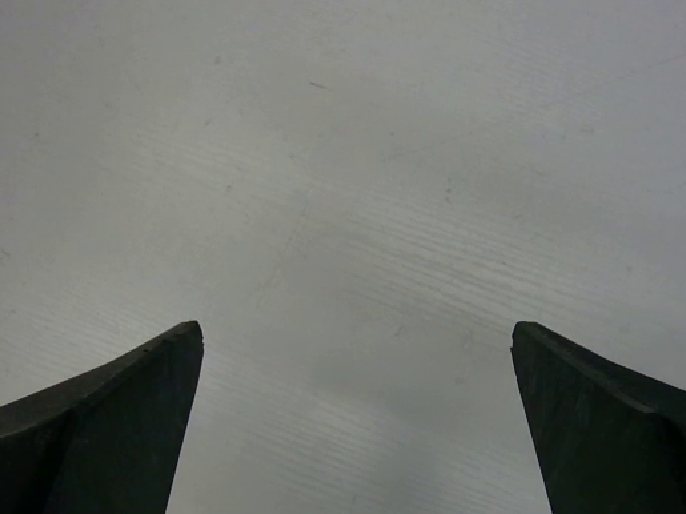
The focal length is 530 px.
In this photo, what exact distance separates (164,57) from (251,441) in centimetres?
22.3

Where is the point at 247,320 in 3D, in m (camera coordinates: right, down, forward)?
(-0.051, 0.034, 0.280)

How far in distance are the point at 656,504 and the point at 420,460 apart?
0.630 feet

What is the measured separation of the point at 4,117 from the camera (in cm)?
31.8

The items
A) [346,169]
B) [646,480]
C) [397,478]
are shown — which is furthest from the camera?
[346,169]

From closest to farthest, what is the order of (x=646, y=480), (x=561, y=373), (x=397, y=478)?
(x=646, y=480) < (x=561, y=373) < (x=397, y=478)

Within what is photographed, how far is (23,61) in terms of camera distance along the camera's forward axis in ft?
1.059

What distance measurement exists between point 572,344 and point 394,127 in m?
0.189

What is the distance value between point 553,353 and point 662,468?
1.71 inches

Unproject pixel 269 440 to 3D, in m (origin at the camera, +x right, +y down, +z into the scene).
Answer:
(-0.037, 0.094, 0.269)

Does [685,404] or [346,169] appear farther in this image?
[346,169]

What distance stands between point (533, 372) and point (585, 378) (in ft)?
0.105

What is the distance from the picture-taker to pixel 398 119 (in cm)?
28.5

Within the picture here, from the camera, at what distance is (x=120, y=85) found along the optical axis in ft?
1.021

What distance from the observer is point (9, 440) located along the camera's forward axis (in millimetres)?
72

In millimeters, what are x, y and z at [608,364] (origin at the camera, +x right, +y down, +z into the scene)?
(55, 22, 106)

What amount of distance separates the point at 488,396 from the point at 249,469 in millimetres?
127

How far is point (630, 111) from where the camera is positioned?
269 mm

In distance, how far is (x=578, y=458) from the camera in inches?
4.10

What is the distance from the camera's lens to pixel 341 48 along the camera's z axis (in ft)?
0.971

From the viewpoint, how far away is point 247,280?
0.283 metres

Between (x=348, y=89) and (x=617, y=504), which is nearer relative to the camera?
(x=617, y=504)

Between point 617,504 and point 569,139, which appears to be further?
point 569,139
